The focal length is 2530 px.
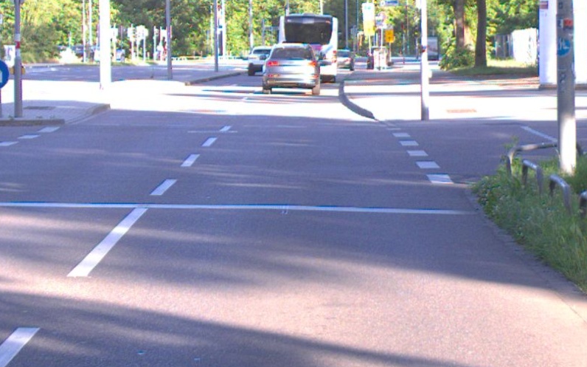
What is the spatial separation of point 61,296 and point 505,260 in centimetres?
409

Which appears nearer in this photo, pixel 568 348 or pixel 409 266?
pixel 568 348

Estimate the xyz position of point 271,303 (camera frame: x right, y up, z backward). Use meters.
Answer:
(-0.13, -0.70, -14.91)

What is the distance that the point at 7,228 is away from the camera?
20387 millimetres

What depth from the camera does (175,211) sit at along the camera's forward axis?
2258 cm

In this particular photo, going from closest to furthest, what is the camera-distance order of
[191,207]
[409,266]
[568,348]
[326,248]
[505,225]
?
[568,348] < [409,266] < [326,248] < [505,225] < [191,207]

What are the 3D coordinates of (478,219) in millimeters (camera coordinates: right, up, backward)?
(1641, -315, -22338)

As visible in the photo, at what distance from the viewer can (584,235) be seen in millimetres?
18187

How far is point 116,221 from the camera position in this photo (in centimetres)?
2137

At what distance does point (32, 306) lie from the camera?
14788 mm

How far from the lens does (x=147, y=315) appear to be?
1434 cm

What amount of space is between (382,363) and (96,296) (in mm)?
3331

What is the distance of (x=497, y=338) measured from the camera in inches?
532

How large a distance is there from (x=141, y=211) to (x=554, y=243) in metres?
5.06

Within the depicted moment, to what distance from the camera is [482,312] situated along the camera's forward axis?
14.6 m

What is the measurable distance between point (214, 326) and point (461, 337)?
4.59 ft

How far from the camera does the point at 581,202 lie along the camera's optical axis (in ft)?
69.9

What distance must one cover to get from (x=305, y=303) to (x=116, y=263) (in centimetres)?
284

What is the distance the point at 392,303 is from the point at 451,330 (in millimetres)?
1312

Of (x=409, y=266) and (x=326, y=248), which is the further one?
(x=326, y=248)

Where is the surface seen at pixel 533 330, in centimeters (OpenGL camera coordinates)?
(132, -80, -1394)

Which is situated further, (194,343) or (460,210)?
(460,210)

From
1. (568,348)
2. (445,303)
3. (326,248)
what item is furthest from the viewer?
(326,248)
